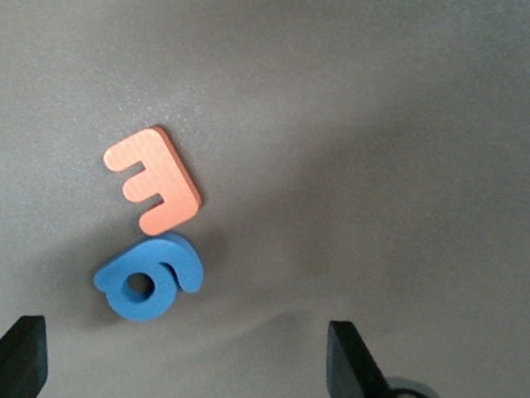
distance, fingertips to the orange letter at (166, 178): 6 cm
